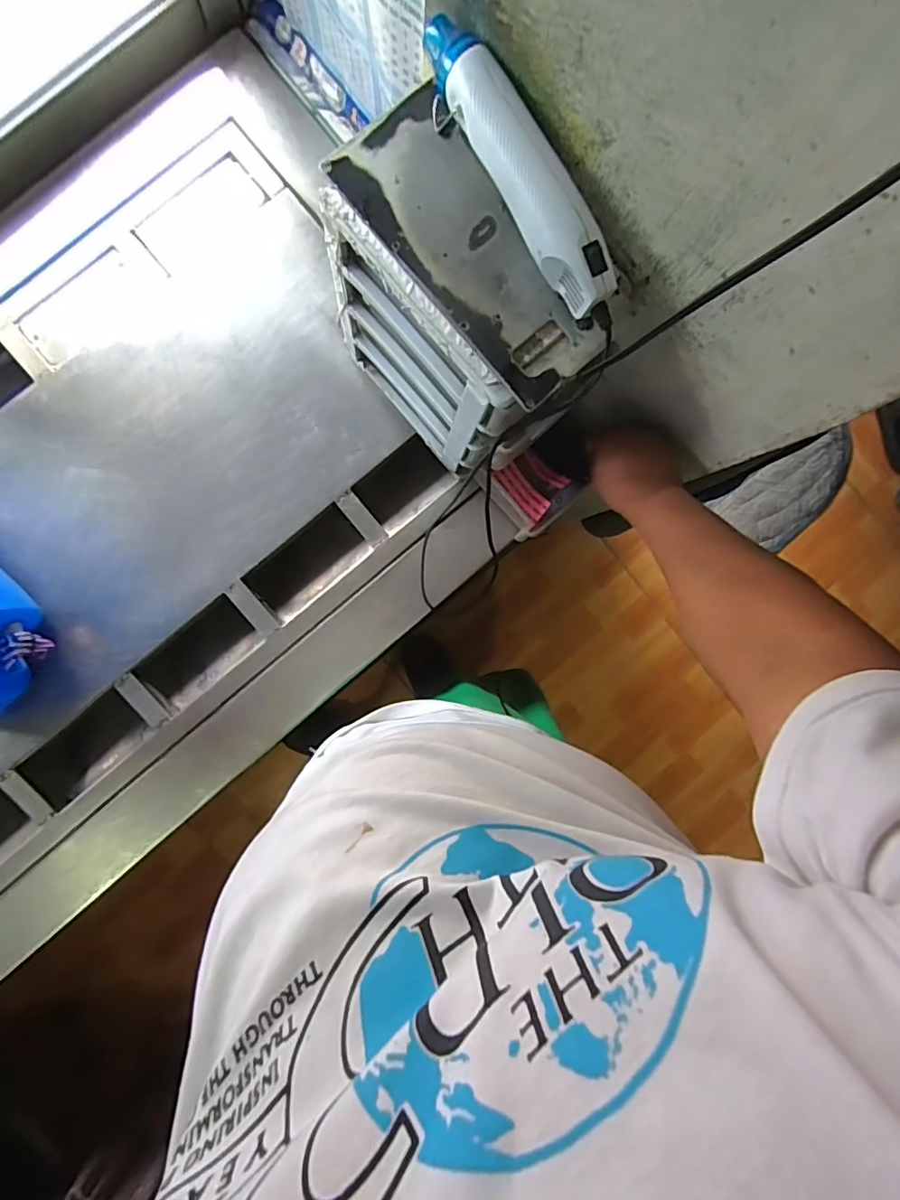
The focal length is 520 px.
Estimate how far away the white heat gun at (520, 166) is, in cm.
37.9
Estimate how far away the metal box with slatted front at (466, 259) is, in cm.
52.0
